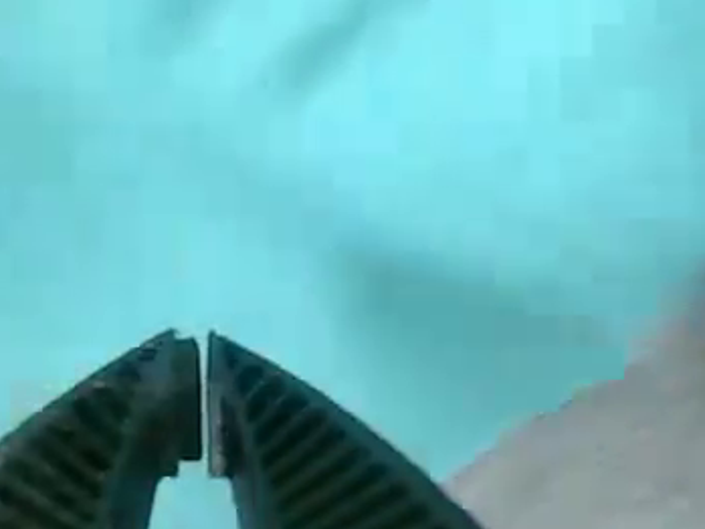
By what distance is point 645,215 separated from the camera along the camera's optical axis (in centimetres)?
17.3

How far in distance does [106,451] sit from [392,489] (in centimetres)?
3.2

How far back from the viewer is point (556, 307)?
0.583ft

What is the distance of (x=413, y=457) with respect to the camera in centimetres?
18.5

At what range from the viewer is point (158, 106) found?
6.18 inches

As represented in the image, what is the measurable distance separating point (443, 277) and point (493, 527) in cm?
5.6

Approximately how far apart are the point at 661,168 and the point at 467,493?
7.3cm

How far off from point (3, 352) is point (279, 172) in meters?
0.06

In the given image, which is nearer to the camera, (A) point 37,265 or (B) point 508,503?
(A) point 37,265

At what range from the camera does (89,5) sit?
15.0cm

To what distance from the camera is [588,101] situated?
6.52 inches

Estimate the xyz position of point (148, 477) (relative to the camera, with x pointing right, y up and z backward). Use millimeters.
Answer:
(-25, -26, -110)

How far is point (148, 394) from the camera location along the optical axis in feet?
0.37

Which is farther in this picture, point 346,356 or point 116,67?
point 346,356

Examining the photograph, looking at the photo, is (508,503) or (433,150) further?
(508,503)

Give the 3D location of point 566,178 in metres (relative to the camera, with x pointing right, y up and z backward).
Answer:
(0.038, 0.015, -0.170)

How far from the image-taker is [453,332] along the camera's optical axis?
0.18 metres

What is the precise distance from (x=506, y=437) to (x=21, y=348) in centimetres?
9.5

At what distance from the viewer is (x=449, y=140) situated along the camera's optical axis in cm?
16.5

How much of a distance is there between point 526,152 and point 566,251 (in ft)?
0.07

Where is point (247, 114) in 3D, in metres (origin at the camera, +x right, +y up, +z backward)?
(-0.018, 0.026, -0.159)
